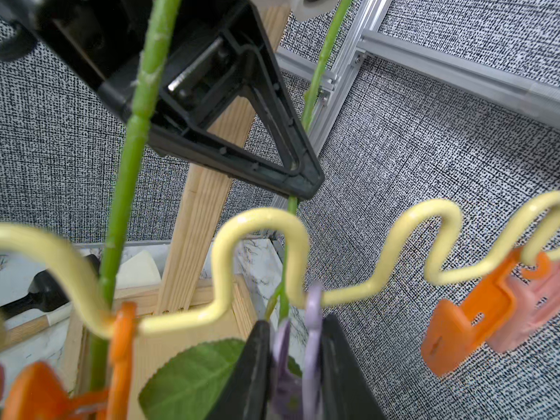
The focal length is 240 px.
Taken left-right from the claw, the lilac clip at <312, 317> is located 0.6cm right.
